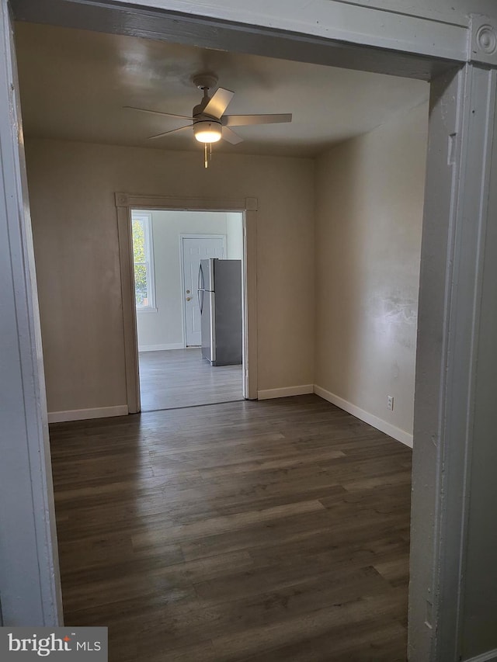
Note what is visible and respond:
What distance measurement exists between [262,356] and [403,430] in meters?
1.75

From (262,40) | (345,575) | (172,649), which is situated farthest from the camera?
(345,575)

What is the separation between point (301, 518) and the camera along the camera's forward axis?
8.27ft

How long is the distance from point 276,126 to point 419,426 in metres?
2.89

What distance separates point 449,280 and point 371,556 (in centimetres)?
158

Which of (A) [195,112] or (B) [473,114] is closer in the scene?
(B) [473,114]

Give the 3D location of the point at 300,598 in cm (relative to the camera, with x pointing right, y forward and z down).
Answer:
(23, 192, 119)

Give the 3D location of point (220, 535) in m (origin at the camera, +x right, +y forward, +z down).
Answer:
(-0.16, 2.38, 1.12)

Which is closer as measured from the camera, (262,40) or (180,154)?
(262,40)

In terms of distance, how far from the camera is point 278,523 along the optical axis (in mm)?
2477

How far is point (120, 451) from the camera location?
3479mm

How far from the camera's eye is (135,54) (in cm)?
228

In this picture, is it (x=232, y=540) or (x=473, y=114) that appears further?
(x=232, y=540)

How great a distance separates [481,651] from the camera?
1498mm

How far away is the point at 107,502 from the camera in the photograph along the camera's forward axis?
8.92 ft

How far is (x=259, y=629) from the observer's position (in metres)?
1.76

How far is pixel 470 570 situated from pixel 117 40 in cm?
272

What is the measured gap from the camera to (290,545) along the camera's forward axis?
2.29 m

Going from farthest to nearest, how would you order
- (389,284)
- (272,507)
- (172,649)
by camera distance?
1. (389,284)
2. (272,507)
3. (172,649)

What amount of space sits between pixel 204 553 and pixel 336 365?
8.88ft

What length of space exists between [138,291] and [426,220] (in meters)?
6.61

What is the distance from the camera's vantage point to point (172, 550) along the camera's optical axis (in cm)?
226

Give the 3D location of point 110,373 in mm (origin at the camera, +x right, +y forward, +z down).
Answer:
(-1373, 4301, 425)
